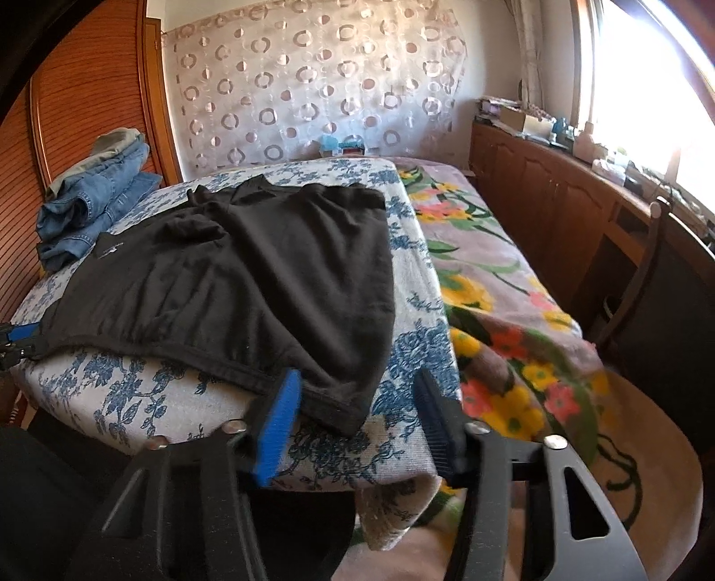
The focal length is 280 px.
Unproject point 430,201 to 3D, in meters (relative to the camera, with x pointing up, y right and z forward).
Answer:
(0.393, 0.276, 0.957)

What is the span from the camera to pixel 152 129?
92.2cm

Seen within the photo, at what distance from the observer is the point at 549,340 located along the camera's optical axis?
17.65 inches

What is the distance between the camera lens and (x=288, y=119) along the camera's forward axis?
1.71 m

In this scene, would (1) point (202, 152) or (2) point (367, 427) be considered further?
(1) point (202, 152)

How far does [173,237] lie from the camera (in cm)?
25.7

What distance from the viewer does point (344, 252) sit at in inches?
8.86

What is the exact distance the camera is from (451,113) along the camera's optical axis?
161.2 cm

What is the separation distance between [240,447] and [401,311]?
0.13m

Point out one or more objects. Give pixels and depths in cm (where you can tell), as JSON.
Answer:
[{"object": "floral blanket", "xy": [488, 287], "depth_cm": 59.5}, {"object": "chair", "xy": [644, 268]}]

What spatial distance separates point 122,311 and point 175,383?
0.11 m

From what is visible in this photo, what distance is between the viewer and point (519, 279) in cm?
61.8

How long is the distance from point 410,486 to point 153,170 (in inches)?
63.17

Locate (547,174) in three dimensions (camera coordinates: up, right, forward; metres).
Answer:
(0.652, 0.940, 1.017)

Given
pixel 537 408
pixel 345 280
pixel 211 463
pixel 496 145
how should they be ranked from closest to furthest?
pixel 211 463 < pixel 345 280 < pixel 537 408 < pixel 496 145

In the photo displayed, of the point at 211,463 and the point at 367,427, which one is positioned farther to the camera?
the point at 367,427

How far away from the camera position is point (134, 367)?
14.7cm

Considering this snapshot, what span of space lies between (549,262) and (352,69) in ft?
5.84
